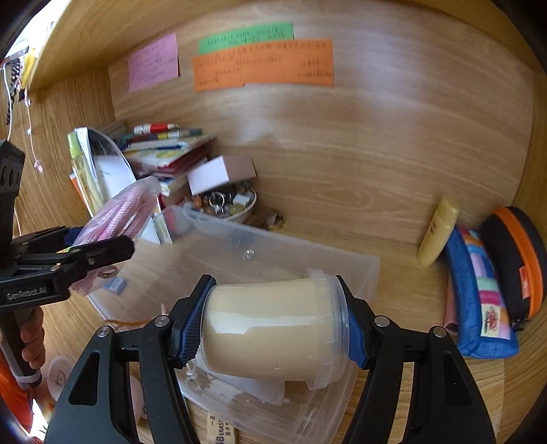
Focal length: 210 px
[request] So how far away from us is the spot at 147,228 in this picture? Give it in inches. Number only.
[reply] 11.9
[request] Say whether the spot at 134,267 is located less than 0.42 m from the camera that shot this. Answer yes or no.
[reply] Yes.
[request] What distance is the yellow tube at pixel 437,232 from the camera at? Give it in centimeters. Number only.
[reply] 21.0
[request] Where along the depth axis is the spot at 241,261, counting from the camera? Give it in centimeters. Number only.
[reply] 27.5
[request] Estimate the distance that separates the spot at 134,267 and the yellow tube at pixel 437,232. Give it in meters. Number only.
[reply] 0.431
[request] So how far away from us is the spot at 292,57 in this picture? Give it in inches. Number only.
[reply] 7.8
